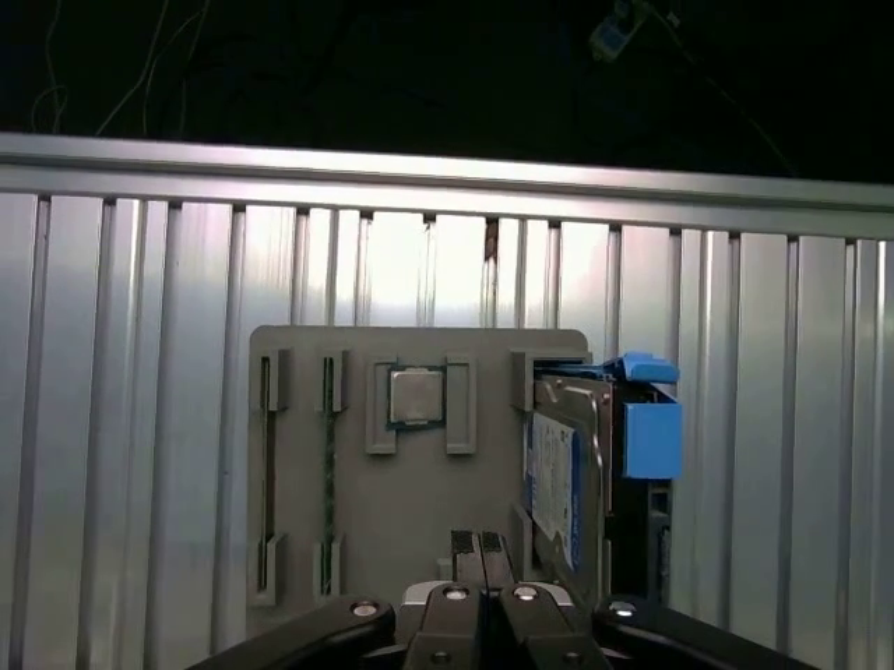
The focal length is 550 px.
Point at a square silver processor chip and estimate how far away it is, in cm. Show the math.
Position in the image: (416, 387)
Edges: (416, 367), (416, 425)
Size in the image = 425 - 367 = 58 px
Real size: about 3.4 cm
Depth = focal length * real size / size in the image = 550 * 3.4 / 58 = 32.2 cm
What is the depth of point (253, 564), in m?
0.311
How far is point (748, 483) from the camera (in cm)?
35.5
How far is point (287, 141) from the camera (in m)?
1.165
